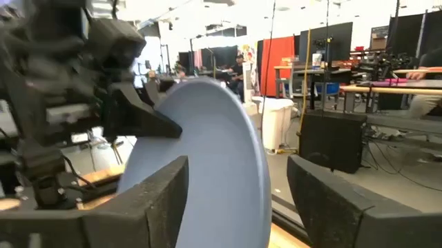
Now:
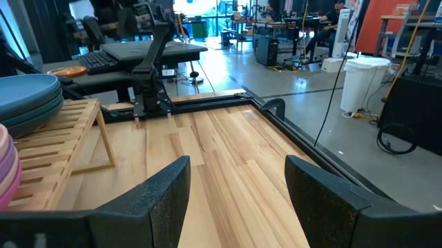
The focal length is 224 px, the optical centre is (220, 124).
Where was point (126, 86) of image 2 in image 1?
[9, 173]
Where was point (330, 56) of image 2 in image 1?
[243, 101]
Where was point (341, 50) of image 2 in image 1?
[250, 96]
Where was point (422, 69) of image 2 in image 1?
[314, 104]
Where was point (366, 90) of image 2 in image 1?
[281, 127]
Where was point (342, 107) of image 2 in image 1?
[266, 145]
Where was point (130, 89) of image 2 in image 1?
[15, 175]
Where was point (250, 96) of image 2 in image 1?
hidden
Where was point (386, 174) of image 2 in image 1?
hidden
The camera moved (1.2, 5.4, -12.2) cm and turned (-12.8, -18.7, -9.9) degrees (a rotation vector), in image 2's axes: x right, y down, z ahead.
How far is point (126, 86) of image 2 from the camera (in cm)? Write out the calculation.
Match in image 1: (9, 173)
Lens distortion: small
Corrected for the turn = (9, 173) rotated by (12.8, 18.7, 9.9) degrees = (118, 94)
Parallax in x = 118 - 126 = -8 px, too small to triangulate
Estimated depth ≈ 102.9 cm
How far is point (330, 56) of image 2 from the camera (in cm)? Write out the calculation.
Match in image 1: (243, 101)
Lens distortion: small
Corrected for the turn = (243, 101) rotated by (12.8, 18.7, 9.9) degrees = (335, 55)
Parallax in x = 335 - 330 = 5 px, too small to triangulate
Estimated depth ≈ 464.4 cm
